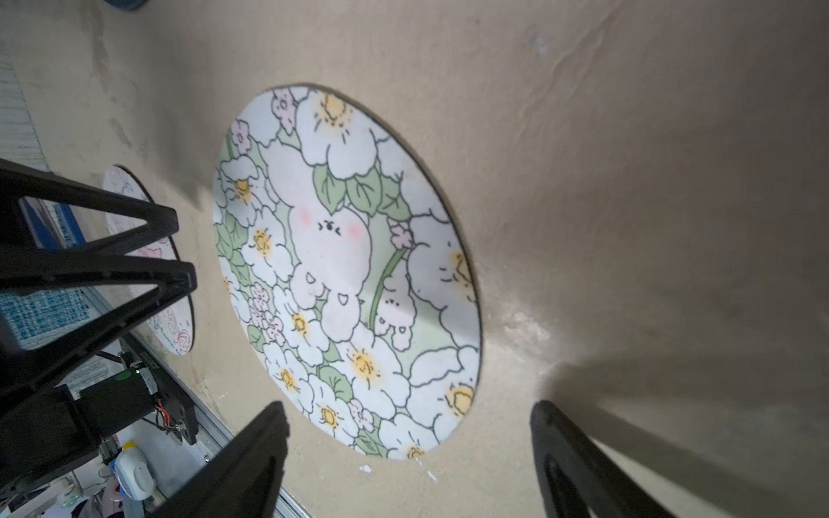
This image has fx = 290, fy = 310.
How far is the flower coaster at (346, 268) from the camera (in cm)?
12.7
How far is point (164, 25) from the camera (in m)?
0.161
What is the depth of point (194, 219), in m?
0.207
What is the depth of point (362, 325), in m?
0.140
